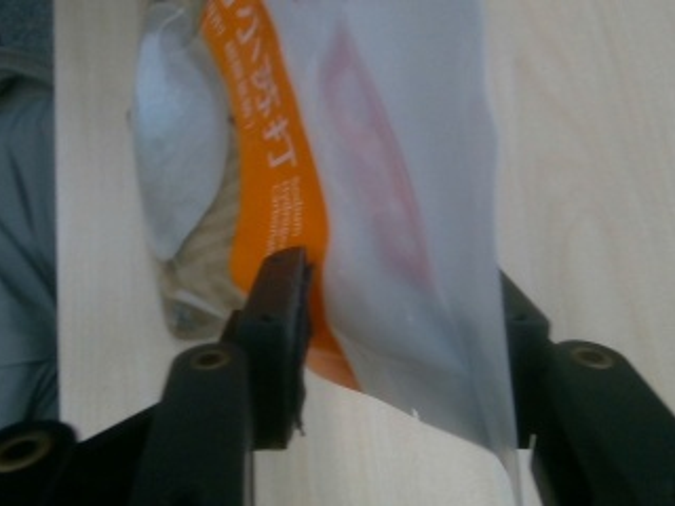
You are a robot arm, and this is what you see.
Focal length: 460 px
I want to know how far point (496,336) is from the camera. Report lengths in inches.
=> around 2.9 inches
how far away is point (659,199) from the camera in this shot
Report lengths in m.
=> around 0.232 metres
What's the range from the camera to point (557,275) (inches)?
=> around 8.8 inches
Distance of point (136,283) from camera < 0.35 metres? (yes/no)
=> yes
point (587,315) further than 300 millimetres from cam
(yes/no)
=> no
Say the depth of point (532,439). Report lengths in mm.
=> around 71 millimetres
